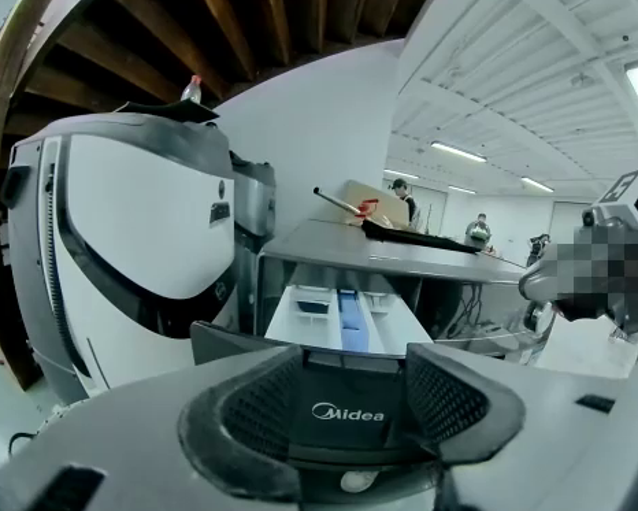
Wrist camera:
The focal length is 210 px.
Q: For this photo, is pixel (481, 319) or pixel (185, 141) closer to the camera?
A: pixel (481, 319)
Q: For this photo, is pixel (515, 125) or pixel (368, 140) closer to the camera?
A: pixel (368, 140)
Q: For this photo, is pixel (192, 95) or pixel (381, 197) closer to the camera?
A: pixel (192, 95)
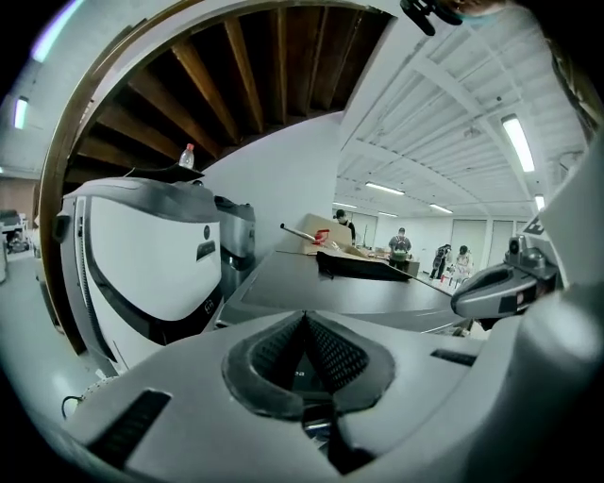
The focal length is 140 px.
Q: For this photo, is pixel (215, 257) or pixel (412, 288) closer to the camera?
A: pixel (412, 288)
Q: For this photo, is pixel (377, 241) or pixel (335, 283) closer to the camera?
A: pixel (335, 283)
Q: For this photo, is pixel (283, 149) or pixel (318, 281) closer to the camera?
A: pixel (318, 281)
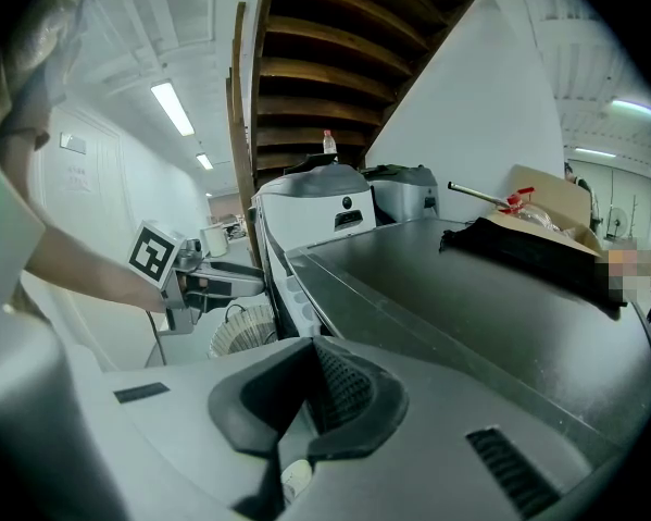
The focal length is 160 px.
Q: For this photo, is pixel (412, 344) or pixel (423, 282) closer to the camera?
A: pixel (412, 344)
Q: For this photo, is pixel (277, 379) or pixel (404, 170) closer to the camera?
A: pixel (277, 379)
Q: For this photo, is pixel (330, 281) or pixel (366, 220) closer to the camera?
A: pixel (330, 281)
